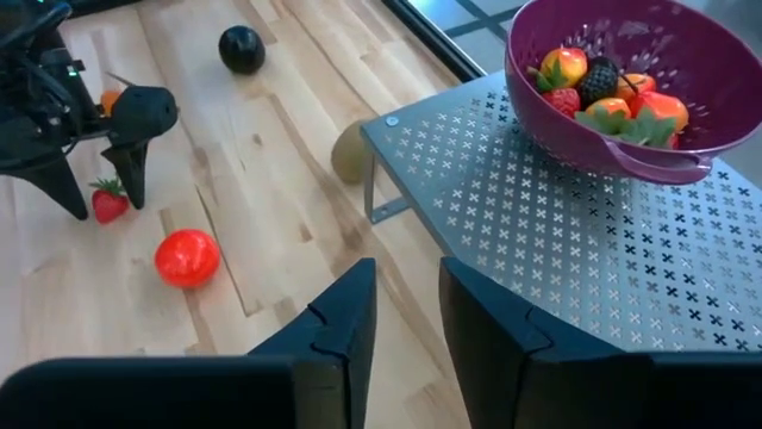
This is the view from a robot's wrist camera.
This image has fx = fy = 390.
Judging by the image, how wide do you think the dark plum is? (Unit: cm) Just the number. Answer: 5.6
